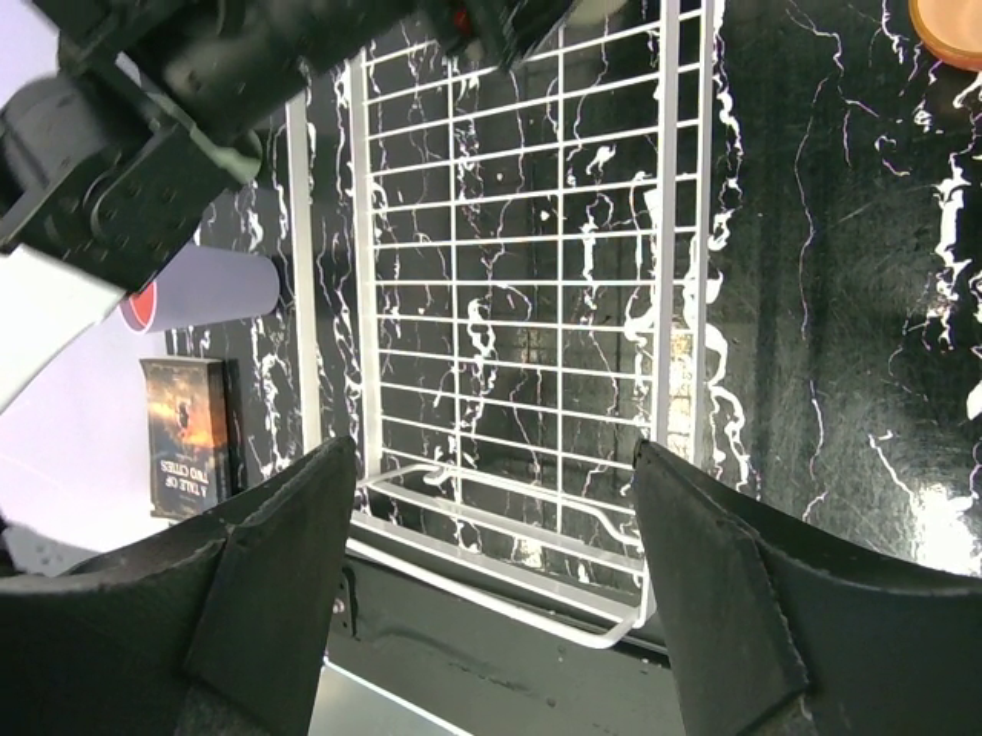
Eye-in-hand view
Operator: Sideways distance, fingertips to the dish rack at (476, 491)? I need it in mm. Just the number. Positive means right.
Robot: -14
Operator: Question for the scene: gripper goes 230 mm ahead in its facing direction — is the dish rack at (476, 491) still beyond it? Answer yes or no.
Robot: No
